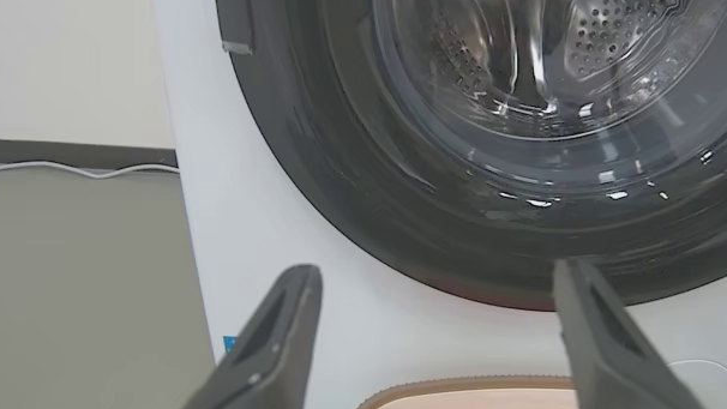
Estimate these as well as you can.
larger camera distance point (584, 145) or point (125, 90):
point (125, 90)
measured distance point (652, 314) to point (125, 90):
107.6 cm
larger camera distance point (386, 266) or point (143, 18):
point (143, 18)
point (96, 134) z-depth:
131.2 cm
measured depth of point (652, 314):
53.8 cm
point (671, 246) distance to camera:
46.0 cm
